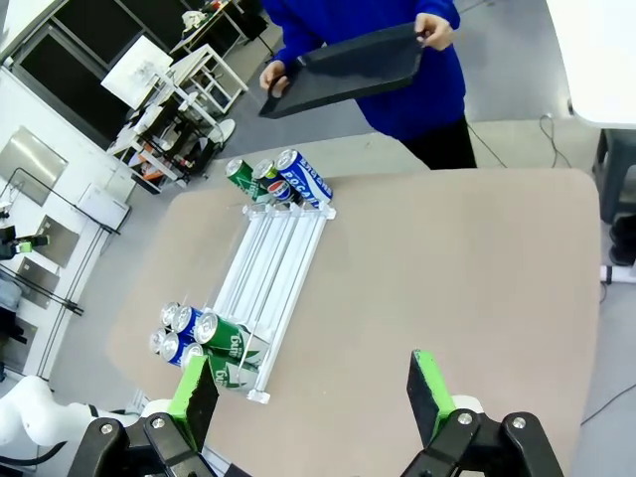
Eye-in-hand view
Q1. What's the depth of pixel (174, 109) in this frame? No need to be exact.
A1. approximately 2.78 metres

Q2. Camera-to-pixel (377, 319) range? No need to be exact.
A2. approximately 0.54 metres

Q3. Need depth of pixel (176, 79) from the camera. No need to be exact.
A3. approximately 2.61 metres

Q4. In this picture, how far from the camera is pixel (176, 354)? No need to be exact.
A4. approximately 0.54 metres

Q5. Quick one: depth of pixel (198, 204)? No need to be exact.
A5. approximately 1.04 metres

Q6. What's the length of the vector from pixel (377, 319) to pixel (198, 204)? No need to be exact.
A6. approximately 0.72 metres

